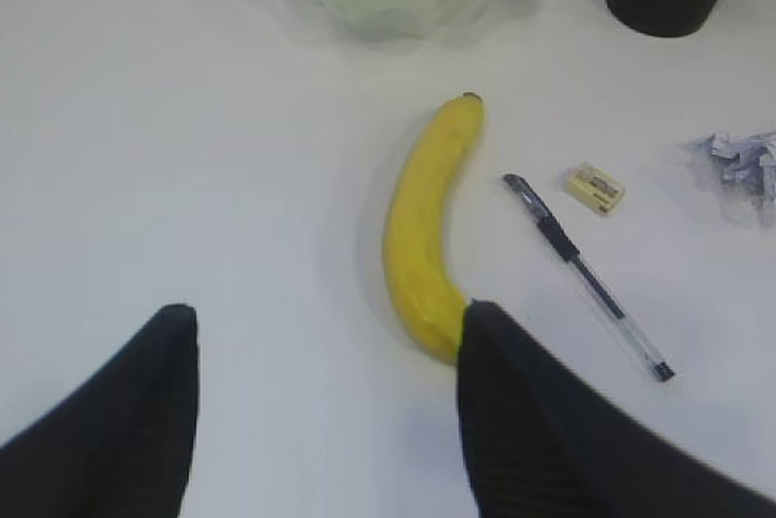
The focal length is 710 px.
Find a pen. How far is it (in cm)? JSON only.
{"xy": [547, 221], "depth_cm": 44.4}
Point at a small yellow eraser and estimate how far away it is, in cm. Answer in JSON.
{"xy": [592, 185], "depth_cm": 45.7}
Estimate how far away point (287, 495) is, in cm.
35.8
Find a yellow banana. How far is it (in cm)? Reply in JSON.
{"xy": [431, 306], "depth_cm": 38.4}
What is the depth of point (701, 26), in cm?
55.7
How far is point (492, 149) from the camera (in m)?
0.486
